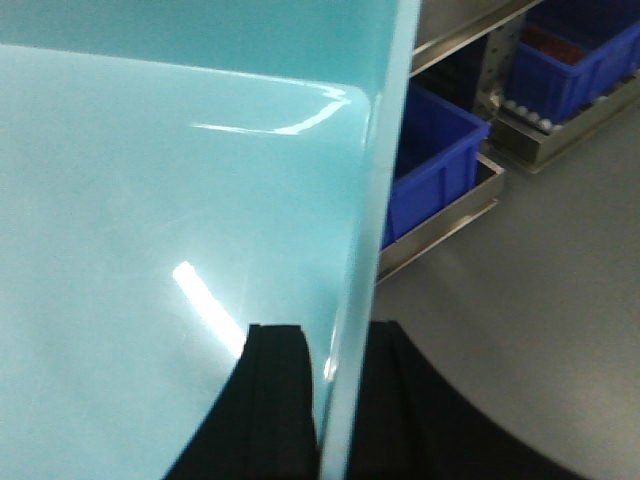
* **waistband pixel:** no waistband in this image
